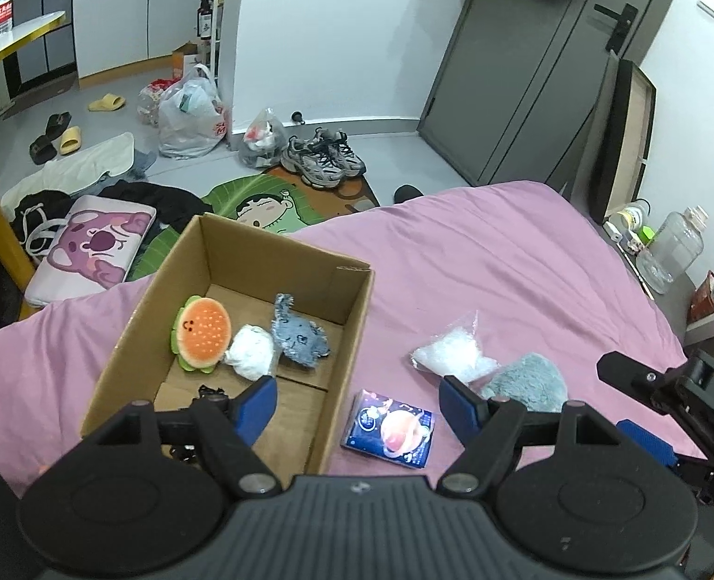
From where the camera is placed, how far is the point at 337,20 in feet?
3.070

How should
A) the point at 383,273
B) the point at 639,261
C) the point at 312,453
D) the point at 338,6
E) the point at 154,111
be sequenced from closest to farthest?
the point at 312,453 → the point at 383,273 → the point at 639,261 → the point at 338,6 → the point at 154,111

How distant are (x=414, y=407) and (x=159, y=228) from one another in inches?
35.50

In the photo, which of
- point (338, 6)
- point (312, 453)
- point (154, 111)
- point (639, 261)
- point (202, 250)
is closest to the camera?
point (312, 453)

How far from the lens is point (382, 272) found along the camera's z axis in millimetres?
382

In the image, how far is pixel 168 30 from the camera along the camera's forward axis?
1382 mm

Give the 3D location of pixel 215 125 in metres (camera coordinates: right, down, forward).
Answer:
(-0.495, -0.581, 1.048)

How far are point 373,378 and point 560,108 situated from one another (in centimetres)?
114.9

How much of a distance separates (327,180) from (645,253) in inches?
37.49

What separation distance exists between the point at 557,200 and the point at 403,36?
993 millimetres

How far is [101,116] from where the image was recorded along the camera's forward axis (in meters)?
1.171

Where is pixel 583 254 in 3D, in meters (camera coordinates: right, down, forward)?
(0.374, -0.061, 0.485)

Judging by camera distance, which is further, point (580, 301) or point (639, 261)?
point (639, 261)

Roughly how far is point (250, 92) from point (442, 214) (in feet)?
3.144

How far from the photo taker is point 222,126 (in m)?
1.084

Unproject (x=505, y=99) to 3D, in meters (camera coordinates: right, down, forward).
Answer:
(0.564, -0.734, 1.096)

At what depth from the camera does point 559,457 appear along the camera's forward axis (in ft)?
0.198

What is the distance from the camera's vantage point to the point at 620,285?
46.6 cm

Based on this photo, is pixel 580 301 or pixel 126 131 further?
pixel 126 131

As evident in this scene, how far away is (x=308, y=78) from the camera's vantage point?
1.097m

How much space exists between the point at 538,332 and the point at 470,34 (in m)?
1.338

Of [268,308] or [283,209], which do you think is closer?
[268,308]

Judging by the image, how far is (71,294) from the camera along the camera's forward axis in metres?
0.609
